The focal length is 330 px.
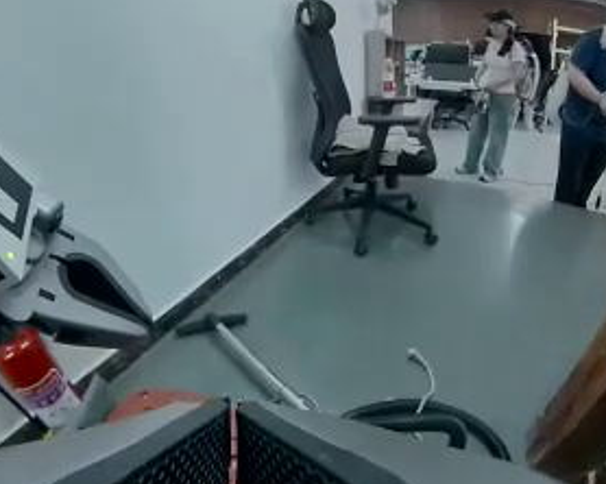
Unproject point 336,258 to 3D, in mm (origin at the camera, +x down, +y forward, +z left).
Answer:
(76, 1554, -159)

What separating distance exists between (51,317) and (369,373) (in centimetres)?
97.8

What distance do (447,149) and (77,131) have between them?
13.774ft

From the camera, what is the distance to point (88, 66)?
620mm

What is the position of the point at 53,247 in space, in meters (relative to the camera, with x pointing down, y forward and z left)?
(0.005, 0.204, 0.186)

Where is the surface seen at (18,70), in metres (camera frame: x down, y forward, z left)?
(-0.365, 0.479, 0.576)

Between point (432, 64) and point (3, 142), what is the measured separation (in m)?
5.486

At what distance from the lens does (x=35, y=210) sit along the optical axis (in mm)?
169

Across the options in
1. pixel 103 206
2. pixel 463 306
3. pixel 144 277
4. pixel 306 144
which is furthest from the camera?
pixel 306 144

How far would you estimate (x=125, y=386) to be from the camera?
883 mm

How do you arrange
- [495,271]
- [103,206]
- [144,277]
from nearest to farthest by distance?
1. [103,206]
2. [144,277]
3. [495,271]

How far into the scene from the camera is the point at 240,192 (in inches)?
50.95

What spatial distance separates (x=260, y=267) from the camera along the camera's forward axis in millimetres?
1471

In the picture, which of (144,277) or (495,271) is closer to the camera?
(144,277)

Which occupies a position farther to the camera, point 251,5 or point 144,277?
point 251,5

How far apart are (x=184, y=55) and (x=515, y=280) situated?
1595 millimetres

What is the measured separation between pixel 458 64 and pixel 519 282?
14.197ft

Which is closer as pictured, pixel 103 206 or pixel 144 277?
pixel 103 206

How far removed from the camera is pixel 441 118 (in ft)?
17.425

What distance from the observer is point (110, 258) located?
25.2 centimetres

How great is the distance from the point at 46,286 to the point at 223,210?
105.8cm

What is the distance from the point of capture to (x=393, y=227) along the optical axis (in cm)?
181.1

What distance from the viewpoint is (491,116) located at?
3012 mm
